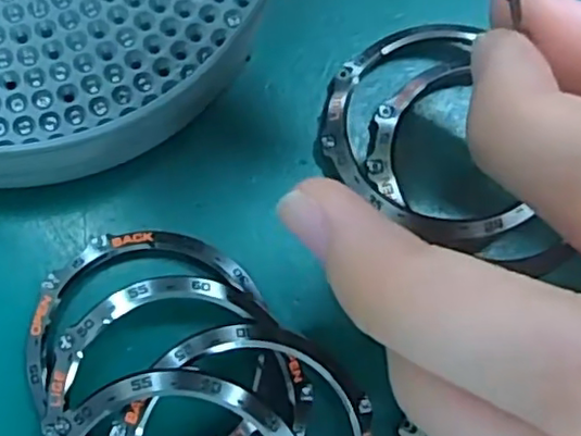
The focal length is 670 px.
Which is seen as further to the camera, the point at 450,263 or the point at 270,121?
the point at 270,121

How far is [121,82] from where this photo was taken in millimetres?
133

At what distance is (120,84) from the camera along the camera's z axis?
133 millimetres

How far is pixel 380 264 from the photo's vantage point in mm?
94

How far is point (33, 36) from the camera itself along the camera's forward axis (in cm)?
13.2

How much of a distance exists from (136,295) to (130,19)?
0.057 metres

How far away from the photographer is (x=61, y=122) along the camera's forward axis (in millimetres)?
128

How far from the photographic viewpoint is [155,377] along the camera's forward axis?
0.109 metres

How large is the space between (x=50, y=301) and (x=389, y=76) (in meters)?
0.086

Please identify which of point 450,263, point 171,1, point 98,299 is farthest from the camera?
point 171,1

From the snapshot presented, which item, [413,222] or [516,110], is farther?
[413,222]

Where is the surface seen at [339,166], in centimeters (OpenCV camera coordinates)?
(0.9, -1.0, 14.1)

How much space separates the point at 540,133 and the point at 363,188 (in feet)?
0.140

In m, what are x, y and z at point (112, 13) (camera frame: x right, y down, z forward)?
(-0.036, -0.041, 0.137)

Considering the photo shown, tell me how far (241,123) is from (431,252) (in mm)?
65

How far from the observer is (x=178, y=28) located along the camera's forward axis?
139 mm

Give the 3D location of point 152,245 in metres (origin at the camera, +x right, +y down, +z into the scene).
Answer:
(-0.027, 0.005, 0.129)

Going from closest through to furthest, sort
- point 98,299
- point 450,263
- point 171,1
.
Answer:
point 450,263, point 98,299, point 171,1

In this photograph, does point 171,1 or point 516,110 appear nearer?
point 516,110

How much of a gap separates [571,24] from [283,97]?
0.177 feet

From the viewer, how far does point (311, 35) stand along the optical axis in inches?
5.97

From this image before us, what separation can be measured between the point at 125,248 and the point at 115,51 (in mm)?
40

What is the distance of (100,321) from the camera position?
0.382 ft
